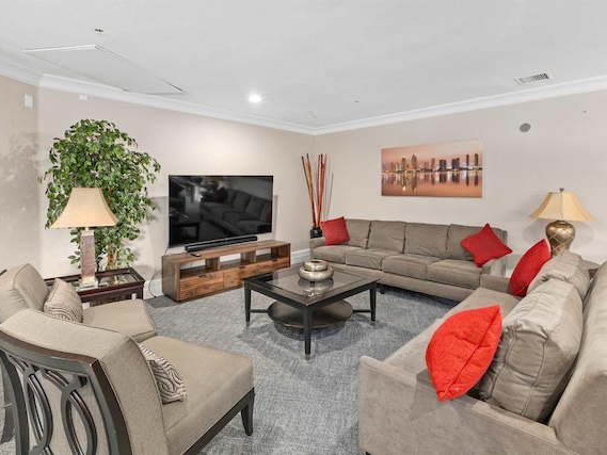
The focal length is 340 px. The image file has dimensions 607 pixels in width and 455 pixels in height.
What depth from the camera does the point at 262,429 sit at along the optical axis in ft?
6.36

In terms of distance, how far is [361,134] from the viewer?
18.4 ft

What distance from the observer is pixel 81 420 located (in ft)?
3.77

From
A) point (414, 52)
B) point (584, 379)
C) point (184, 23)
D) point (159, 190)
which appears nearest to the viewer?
point (584, 379)

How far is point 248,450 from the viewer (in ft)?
5.89

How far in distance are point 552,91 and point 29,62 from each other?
17.0ft

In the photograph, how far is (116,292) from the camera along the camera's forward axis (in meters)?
2.77

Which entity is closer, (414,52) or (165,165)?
(414,52)

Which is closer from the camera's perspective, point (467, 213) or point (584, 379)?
point (584, 379)

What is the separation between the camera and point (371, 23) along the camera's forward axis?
2307mm

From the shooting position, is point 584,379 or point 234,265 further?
point 234,265

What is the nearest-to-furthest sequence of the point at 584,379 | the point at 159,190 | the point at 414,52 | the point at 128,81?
the point at 584,379, the point at 414,52, the point at 128,81, the point at 159,190

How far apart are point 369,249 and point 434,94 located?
218cm

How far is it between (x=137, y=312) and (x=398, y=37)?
276 centimetres

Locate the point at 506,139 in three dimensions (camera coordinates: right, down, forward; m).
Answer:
(2.50, -1.09, 4.07)

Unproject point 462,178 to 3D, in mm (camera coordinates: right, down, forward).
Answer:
(2140, -660, 4468)

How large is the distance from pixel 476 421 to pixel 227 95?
3947 mm

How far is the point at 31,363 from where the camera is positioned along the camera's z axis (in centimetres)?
113

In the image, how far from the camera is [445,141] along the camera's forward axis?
4.58 m

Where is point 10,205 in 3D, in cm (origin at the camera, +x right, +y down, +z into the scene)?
(-269, -21, 322)

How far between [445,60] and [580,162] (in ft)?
6.70

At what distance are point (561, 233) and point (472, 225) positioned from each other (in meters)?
1.13

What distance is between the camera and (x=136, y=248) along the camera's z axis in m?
4.18
